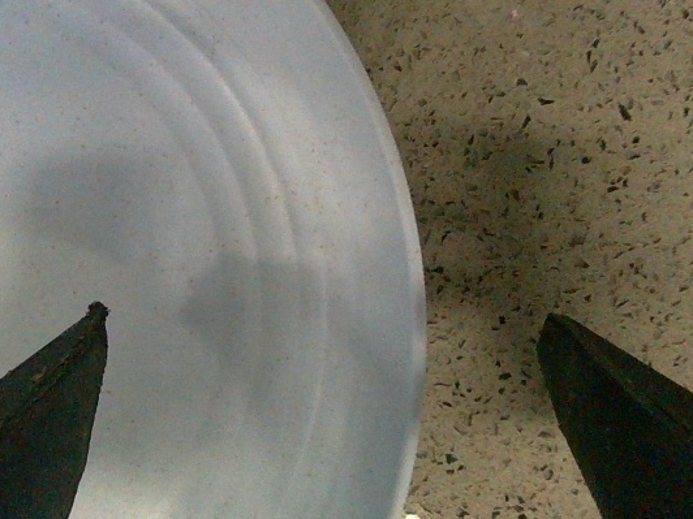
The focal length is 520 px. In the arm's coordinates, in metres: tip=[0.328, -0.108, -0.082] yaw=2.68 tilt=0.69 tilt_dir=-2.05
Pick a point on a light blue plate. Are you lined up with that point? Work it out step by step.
Light blue plate: pixel (94, 180)
Going straight down, the gripper lands at: (314, 327)
Offset right in the image ≈ -0.050 m
Offset up in the image ≈ 0.032 m
Image right, in the arm's axes = (cos(yaw), sin(yaw)) = (cos(2.68), sin(2.68)) = (-0.895, 0.445)
Image up, in the arm's axes = (-sin(yaw), cos(yaw)) = (-0.445, -0.895)
Move = offset right * image right + offset up * image up = -0.050 * (-0.895, 0.445) + 0.032 * (-0.445, -0.895) = (0.031, -0.051) m
Target = tip + move = (0.328, -0.108) + (0.031, -0.051) = (0.359, -0.159) m
Length of the move = sqrt(0.031^2 + (-0.051)^2) = 0.060 m
Lined up (within 0.02 m)? 0.060 >= 0.02, so no
